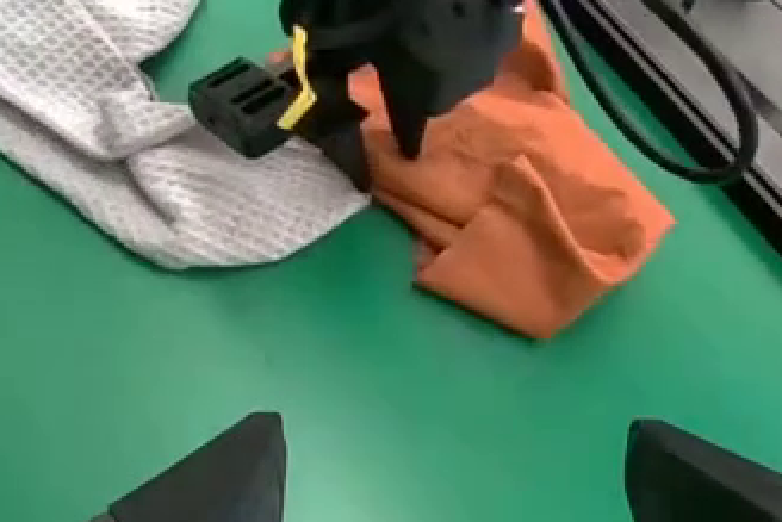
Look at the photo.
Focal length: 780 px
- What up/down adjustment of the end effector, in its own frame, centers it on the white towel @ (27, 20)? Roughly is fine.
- 6 cm up
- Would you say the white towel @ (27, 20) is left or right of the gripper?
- left
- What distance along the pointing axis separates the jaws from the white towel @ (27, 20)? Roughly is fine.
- 35 cm
